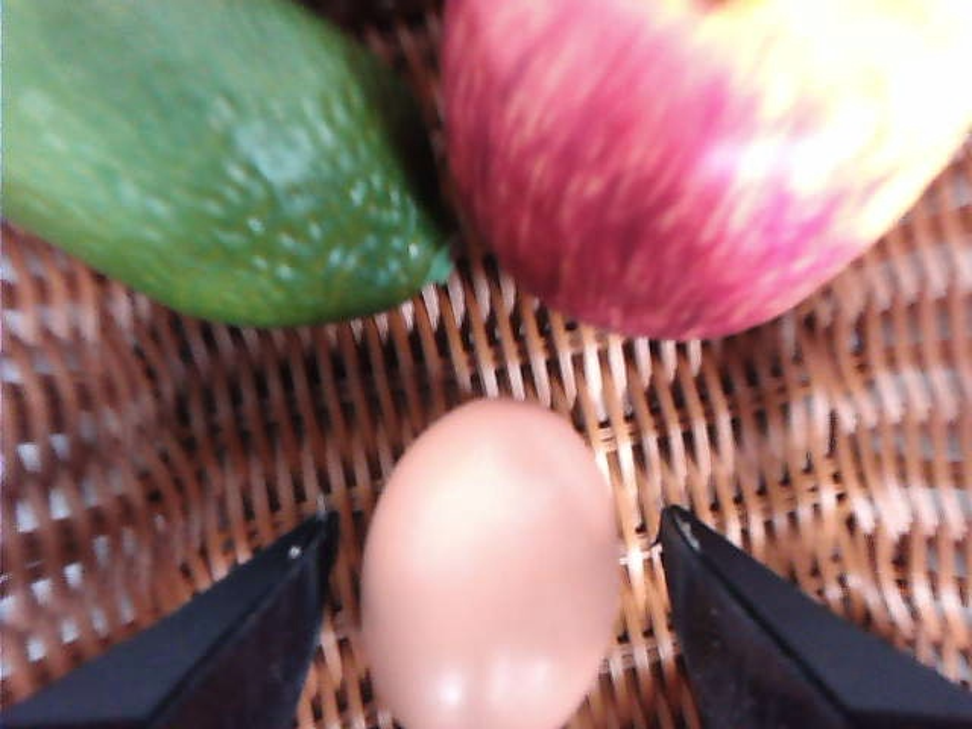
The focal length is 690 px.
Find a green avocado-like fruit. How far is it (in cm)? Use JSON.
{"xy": [199, 160], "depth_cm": 9.0}
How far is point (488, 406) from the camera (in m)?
0.114
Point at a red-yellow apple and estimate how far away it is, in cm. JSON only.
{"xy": [699, 152], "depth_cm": 7.3}
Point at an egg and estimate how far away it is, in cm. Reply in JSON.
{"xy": [489, 567], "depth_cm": 10.2}
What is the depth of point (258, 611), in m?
0.091
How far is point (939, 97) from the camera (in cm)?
7.8
